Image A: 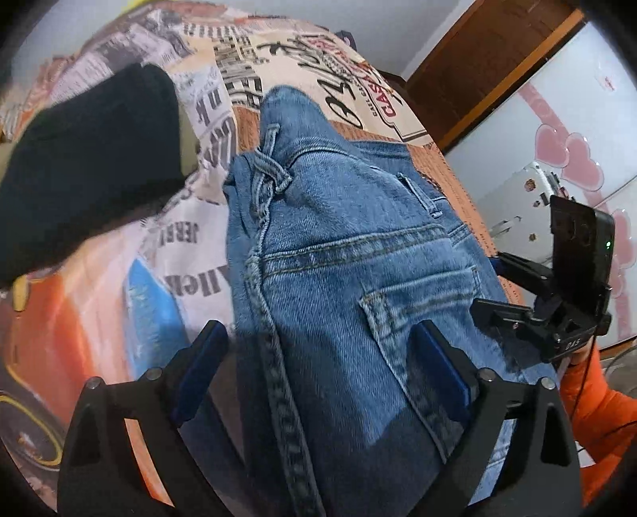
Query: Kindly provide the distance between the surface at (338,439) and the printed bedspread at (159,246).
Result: 15.2 cm
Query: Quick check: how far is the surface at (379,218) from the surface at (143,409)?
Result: 12.8 cm
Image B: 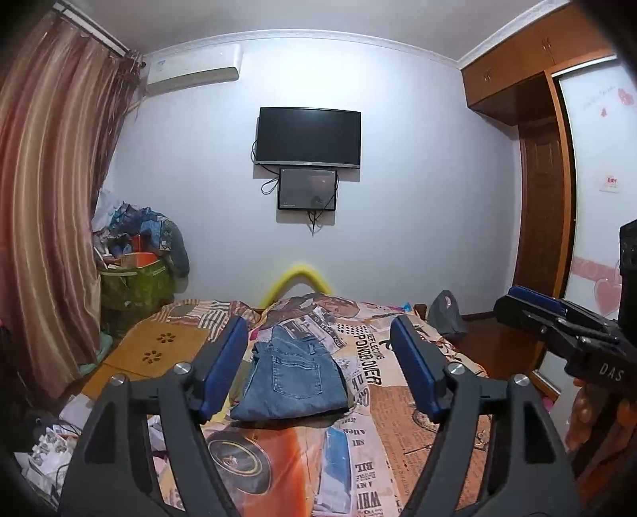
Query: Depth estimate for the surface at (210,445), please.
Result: 30.8 cm
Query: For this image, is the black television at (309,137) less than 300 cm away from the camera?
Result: yep
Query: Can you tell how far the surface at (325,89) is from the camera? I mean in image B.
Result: 149.7 cm
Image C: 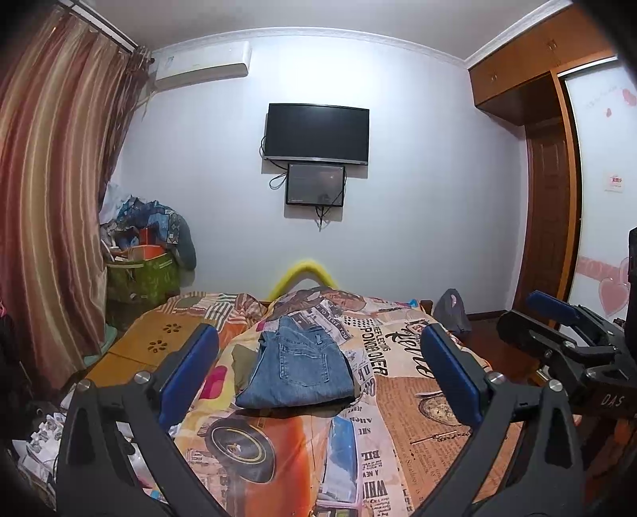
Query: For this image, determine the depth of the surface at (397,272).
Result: 181.4 cm
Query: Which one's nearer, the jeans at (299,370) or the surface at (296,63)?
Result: the jeans at (299,370)
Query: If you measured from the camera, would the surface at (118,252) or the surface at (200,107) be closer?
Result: the surface at (118,252)
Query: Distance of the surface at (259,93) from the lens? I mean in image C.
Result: 147.7 cm
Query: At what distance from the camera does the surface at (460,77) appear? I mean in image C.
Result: 150.2 cm
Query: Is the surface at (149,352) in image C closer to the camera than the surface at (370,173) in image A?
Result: nope
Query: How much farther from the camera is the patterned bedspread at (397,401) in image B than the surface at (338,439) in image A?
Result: 39.4 cm
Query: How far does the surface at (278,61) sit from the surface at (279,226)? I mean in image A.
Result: 30.2 cm
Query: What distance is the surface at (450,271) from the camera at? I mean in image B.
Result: 186.3 cm
